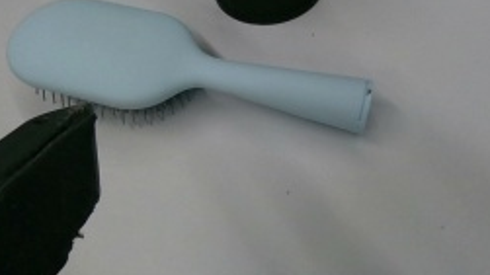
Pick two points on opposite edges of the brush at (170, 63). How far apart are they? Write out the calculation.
True span ≈ 21.5 cm
Opposite edges: (10, 40), (371, 93)
Apparent span = √((371 - 10)² + (93 - 40)²) = 365 px
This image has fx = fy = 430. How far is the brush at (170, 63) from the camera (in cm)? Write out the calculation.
Distance = focal length × true span / apparent span = 430 × 21.5 / 365 = 25.3 cm
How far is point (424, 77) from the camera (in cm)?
25.8
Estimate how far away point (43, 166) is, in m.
0.070
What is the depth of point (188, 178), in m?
0.240
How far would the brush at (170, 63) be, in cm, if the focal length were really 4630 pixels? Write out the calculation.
Distance = focal length × true span / apparent span = 4630 × 21.5 / 365 = 272.7 cm
